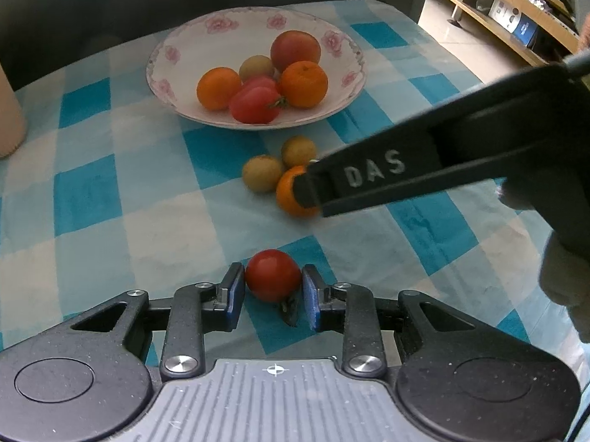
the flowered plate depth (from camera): 0.255 m
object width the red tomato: 0.025 m
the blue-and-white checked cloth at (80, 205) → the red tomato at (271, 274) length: 0.149 m
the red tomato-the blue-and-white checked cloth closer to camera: The red tomato
